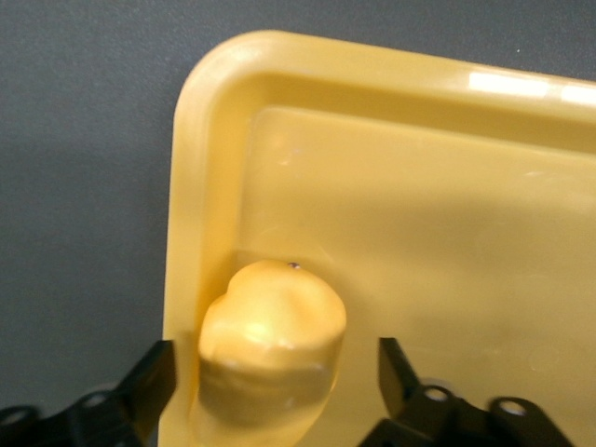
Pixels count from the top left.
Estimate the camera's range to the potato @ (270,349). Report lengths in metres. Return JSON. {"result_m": 0.14}
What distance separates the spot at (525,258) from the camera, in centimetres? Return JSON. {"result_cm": 18}
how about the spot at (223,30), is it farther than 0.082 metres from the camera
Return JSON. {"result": true}
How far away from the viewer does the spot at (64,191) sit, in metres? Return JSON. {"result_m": 0.17}
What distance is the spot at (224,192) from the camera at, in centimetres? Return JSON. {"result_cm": 16}
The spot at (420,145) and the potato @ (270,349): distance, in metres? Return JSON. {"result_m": 0.11}
